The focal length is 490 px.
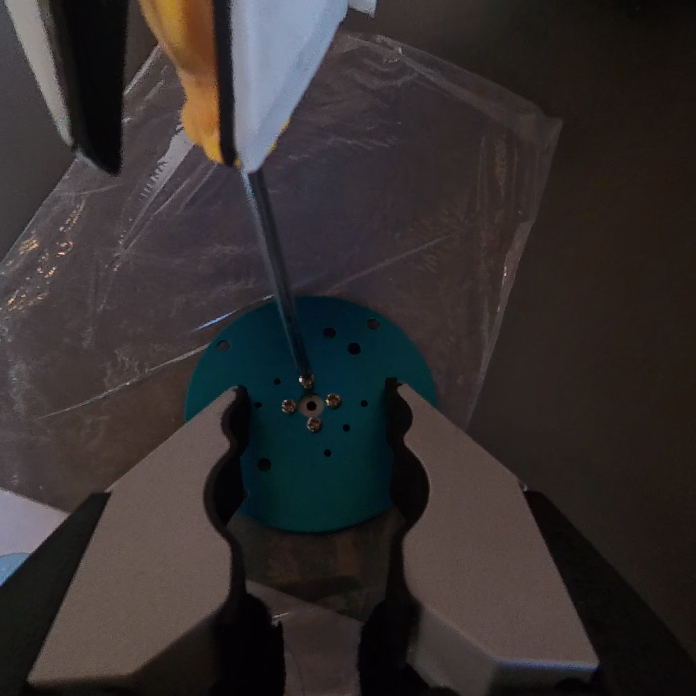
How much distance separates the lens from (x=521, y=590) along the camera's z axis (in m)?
0.070

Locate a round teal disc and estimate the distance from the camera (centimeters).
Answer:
[308,484], 14.2 centimeters

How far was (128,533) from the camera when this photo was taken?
3.04 inches

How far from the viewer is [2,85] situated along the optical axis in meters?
0.218

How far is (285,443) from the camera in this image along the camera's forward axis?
5.81 inches

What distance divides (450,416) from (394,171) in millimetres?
102

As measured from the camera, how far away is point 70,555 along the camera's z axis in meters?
0.072

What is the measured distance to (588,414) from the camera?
0.540 feet

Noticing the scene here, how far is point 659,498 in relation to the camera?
15.3cm

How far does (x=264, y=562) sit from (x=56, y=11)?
12.6 cm

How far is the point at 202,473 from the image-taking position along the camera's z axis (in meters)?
0.093

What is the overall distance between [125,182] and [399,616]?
189 mm

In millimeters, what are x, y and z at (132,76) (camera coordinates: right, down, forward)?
(-91, -110, 224)

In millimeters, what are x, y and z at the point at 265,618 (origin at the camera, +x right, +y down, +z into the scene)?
(-24, 79, 128)

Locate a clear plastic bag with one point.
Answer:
[403,169]
